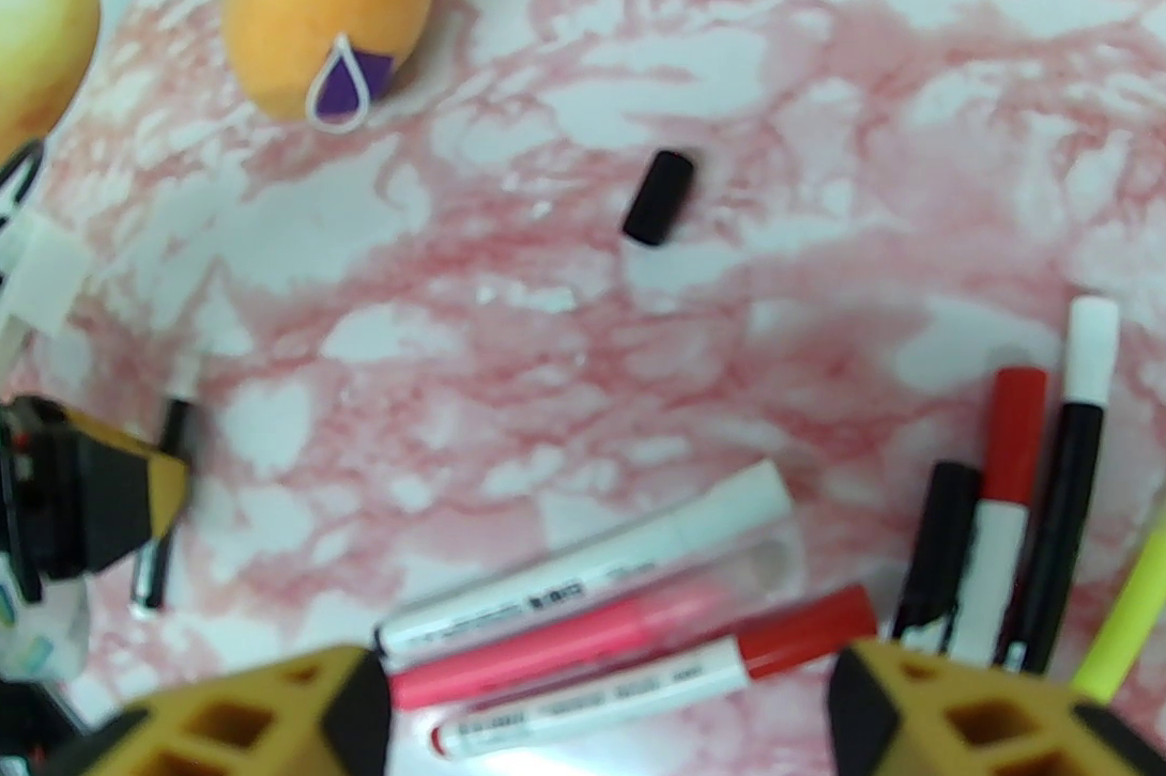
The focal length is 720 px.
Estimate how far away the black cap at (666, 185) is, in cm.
24.0
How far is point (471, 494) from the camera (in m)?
0.234
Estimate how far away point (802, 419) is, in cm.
20.4
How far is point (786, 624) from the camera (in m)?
0.177
